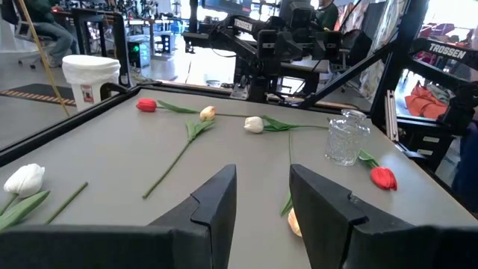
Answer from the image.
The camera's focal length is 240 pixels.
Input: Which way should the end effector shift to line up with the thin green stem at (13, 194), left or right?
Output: left
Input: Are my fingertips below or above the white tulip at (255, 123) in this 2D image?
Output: below
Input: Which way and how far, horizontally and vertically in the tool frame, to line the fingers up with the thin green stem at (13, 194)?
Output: left 0.292 meters, then down 0.113 meters
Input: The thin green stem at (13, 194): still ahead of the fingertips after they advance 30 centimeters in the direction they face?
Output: no
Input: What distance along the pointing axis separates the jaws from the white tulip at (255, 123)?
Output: 0.425 meters
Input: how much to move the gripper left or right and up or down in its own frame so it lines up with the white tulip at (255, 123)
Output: right 0.020 meters, then down 0.102 meters
